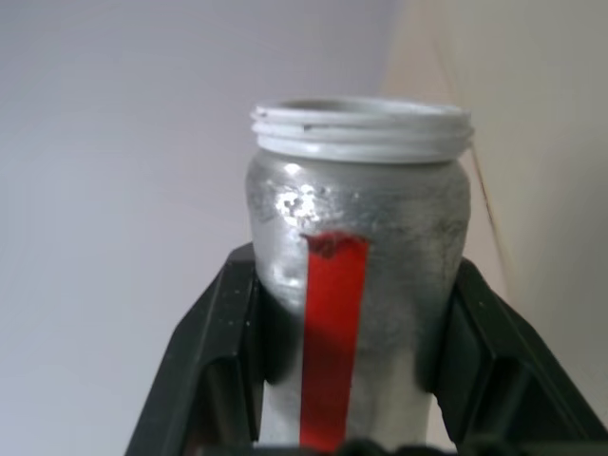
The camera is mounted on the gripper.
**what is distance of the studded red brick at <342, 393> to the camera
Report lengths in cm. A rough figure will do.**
can't see any studded red brick

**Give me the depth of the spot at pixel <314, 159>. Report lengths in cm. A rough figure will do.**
around 6 cm

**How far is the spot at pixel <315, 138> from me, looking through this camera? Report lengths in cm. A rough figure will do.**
around 6 cm

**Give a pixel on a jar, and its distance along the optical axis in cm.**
<358, 286>, 6 cm

